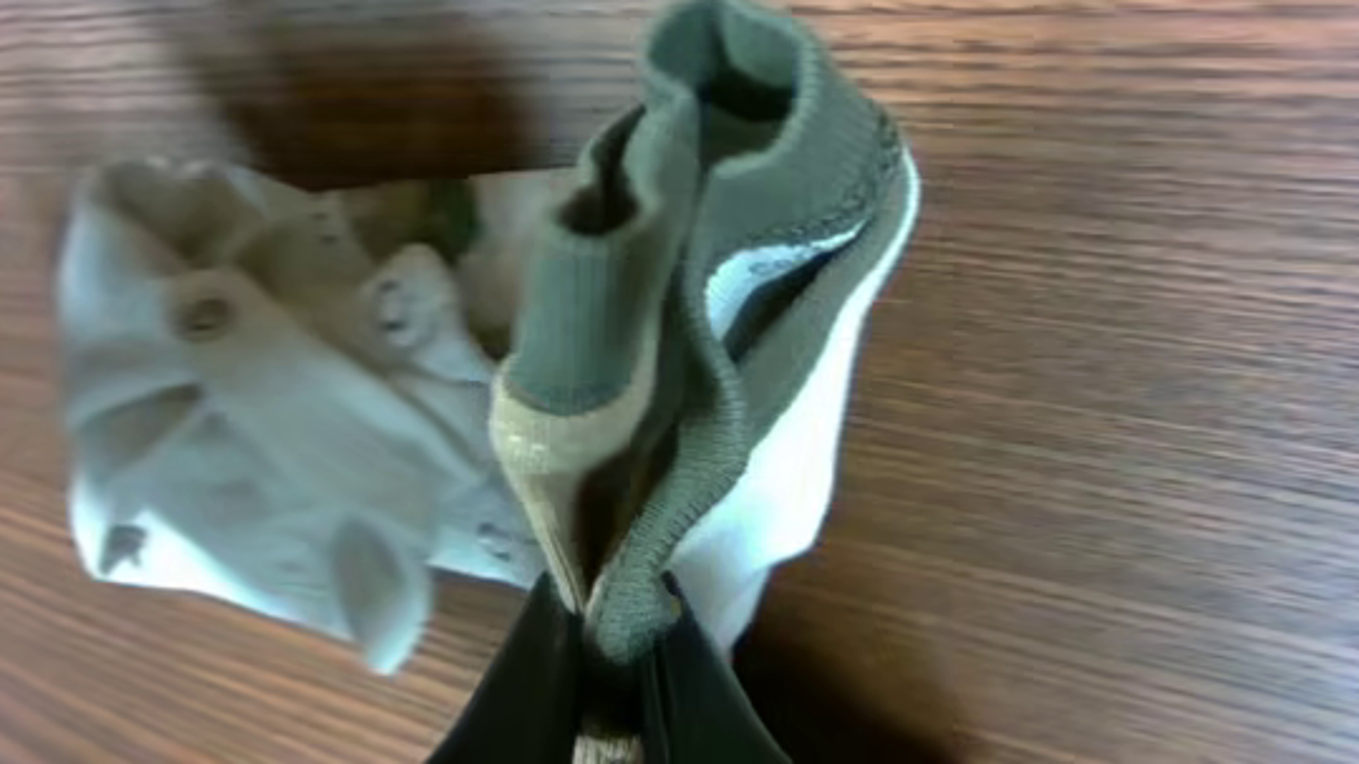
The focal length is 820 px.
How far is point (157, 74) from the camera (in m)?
0.188
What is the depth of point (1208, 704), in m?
0.137
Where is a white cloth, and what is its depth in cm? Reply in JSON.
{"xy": [286, 477], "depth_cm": 15.0}
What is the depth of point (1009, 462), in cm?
13.8
